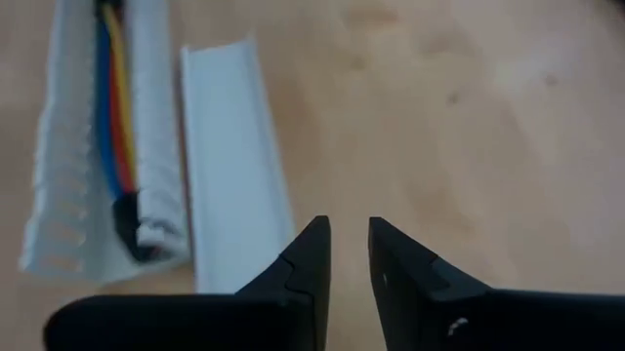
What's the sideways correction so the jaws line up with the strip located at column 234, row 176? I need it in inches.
2.3 inches left.
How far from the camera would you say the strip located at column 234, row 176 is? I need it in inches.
Roughly 7.7 inches.
